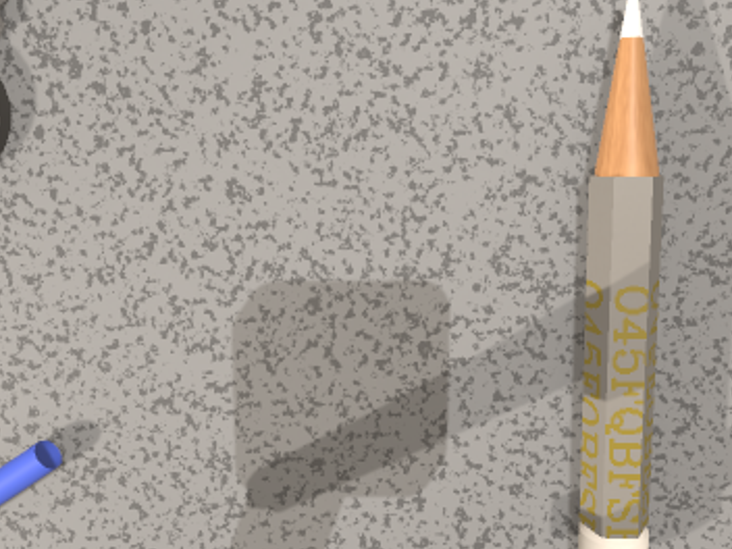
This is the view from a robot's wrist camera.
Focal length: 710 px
### Find which of the pencil at (620, 325) and pixel (263, 498) lies farther from the camera.
Out of the pencil at (620, 325) and pixel (263, 498), the one further from the camera is pixel (263, 498).

### What distance is pixel (535, 134) from the camera at?
The z-distance from the camera to pixel (535, 134) is 10.2 centimetres.

### i need the depth for pixel (150, 144)
In this image, the depth of pixel (150, 144) is roughly 11.1 centimetres.

### How far does pixel (666, 248) lie from the point of view of this shot?
The depth of pixel (666, 248) is 10.2 centimetres.

